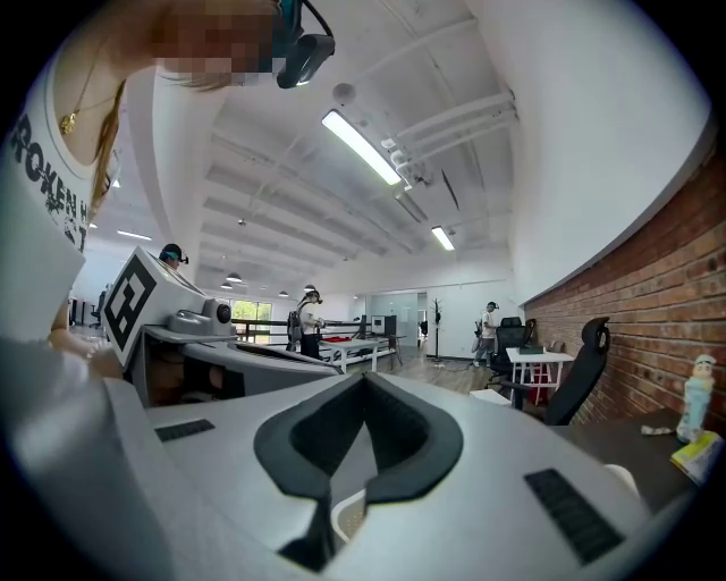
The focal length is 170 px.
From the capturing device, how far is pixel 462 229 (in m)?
3.69

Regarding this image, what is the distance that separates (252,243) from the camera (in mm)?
4728

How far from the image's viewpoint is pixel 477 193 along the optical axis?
248.1 cm

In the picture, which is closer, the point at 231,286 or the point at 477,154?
the point at 477,154

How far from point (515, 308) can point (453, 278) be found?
1.89m

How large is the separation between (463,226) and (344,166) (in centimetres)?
288.8

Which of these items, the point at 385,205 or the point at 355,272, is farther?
the point at 355,272

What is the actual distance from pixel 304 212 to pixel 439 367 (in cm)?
493.7

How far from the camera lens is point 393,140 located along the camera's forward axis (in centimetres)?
133.1

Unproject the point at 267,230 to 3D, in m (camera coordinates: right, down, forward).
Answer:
(-2.925, -1.724, 4.489)

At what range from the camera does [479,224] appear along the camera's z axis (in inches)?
130.31

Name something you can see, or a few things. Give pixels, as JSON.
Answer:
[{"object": "black office chair", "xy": [579, 380]}]

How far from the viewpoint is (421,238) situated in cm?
491.1

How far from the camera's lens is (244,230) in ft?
14.32

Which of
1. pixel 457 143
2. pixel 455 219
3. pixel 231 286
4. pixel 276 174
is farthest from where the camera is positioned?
pixel 231 286

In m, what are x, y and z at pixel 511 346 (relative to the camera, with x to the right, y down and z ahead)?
(2.376, 0.944, 2.236)

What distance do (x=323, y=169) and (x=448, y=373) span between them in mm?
4576

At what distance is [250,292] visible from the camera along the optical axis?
203.29 inches
